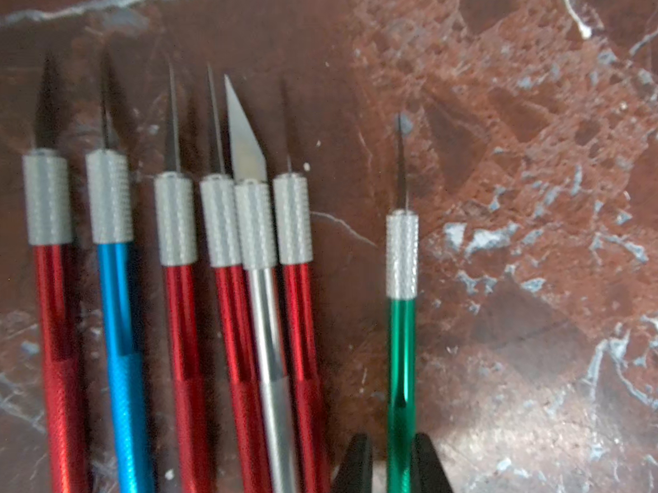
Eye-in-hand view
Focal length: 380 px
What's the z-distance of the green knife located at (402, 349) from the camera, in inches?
Its depth is about 3.8 in.
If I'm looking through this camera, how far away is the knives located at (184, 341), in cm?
Depth: 10.3 cm.
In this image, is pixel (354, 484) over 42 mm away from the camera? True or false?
true
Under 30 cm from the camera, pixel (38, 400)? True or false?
true
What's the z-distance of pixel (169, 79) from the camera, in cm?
Close to 10.1 cm.
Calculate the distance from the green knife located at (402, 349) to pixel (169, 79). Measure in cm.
It comes to 8.7 cm.
